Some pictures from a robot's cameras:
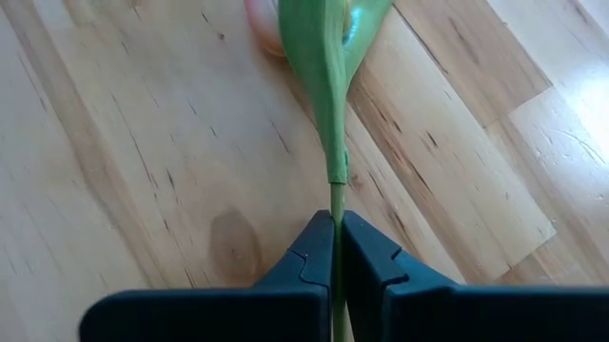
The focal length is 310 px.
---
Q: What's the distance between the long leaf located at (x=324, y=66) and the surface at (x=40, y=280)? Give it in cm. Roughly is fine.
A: 11 cm.
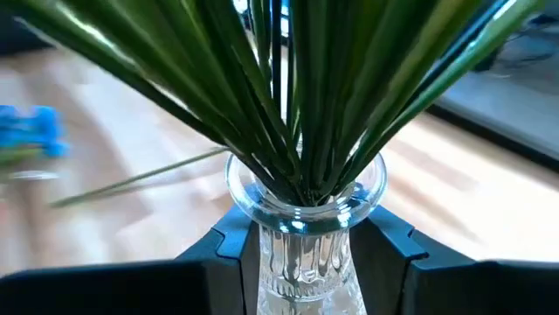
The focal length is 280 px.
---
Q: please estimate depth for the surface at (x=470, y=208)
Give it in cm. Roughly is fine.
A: 26 cm.
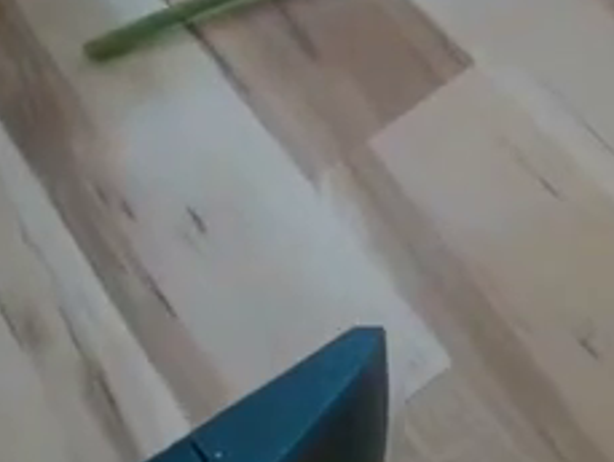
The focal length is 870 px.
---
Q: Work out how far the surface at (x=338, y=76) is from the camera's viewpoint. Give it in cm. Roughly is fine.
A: 19 cm.
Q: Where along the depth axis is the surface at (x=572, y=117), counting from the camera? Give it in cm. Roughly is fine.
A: 17 cm.
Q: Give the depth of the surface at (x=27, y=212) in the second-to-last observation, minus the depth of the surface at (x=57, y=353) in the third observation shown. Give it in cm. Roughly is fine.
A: 6 cm.
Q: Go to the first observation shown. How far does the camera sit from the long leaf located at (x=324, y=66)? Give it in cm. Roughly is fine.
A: 10 cm.
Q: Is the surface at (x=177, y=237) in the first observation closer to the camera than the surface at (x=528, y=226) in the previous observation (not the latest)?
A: Yes.
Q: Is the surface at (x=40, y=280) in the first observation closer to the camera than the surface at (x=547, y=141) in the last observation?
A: Yes.
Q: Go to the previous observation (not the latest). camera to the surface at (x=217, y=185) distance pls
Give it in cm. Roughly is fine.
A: 27 cm.
